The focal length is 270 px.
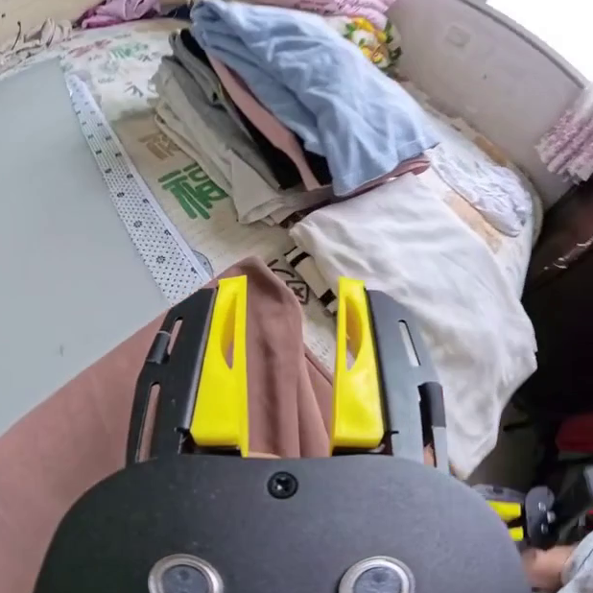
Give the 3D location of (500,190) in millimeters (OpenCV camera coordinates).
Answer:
(646, -317, 658)

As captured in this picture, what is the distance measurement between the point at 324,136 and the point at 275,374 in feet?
0.93

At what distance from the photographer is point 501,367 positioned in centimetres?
31.6

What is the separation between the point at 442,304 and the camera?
1.082ft

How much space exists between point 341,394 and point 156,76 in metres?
0.62

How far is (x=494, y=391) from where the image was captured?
12.02 inches

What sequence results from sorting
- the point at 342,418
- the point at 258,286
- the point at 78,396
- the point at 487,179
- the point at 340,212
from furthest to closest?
1. the point at 487,179
2. the point at 340,212
3. the point at 258,286
4. the point at 78,396
5. the point at 342,418

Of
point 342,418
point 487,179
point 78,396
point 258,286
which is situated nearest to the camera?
point 342,418

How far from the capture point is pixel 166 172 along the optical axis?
0.37 m

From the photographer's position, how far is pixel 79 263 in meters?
0.27

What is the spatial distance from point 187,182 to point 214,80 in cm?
18.2

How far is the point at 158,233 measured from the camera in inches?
12.51

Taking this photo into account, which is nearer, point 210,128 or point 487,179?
point 210,128

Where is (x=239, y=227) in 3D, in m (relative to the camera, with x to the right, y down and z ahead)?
(-0.080, -0.096, 0.363)

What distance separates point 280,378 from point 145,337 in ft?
0.43

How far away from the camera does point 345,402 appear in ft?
0.24

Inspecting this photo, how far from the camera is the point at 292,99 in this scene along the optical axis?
0.31 metres

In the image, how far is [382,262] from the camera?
0.33 m

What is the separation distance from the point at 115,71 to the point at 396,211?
89.8 cm

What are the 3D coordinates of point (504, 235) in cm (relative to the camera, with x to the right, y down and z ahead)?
(55.9, -15.1, 58.2)

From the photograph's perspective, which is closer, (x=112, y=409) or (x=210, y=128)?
(x=112, y=409)

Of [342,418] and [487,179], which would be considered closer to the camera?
[342,418]

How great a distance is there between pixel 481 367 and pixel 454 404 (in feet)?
0.21
